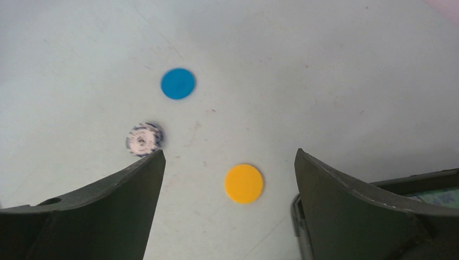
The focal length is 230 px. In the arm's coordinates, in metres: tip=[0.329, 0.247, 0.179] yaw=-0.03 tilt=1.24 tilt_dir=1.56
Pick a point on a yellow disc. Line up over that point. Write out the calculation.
Yellow disc: at (244, 179)
Where the gripper would land: (233, 186)
Offset right in the picture ≈ 0.014 m
Offset up in the picture ≈ 0.009 m
Picture right, in the arm's axes = (cos(yaw), sin(yaw)) = (cos(-0.03), sin(-0.03)) = (1.000, -0.030)
Picture up, in the arm's axes = (-sin(yaw), cos(yaw)) = (0.030, 1.000)
Move = offset right × picture right + offset up × picture up = 0.014 × (1.000, -0.030) + 0.009 × (0.030, 1.000) = (0.014, 0.009) m
Target = tip + move = (0.329, 0.247) + (0.014, 0.009) = (0.343, 0.256) m
Length of the move = √(0.014² + 0.009²) = 0.017 m
Lined up before moving (within 0.02 m)? 0.017 < 0.02, so yes
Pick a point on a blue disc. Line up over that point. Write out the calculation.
Blue disc: at (177, 80)
Where the gripper would land: (233, 186)
Offset right in the picture ≈ -0.083 m
Offset up in the picture ≈ 0.152 m
Picture right, in the arm's axes = (cos(yaw), sin(yaw)) = (cos(-0.03), sin(-0.03)) = (1.000, -0.030)
Picture up, in the arm's axes = (-sin(yaw), cos(yaw)) = (0.030, 1.000)
Move = offset right × picture right + offset up × picture up = -0.083 × (1.000, -0.030) + 0.152 × (0.030, 1.000) = (-0.078, 0.154) m
Target = tip + move = (0.329, 0.247) + (-0.078, 0.154) = (0.251, 0.401) m
Length of the move = √((-0.078)² + 0.154²) = 0.173 m
Lined up before moving (within 0.02 m)? 0.173 ≥ 0.02, so no
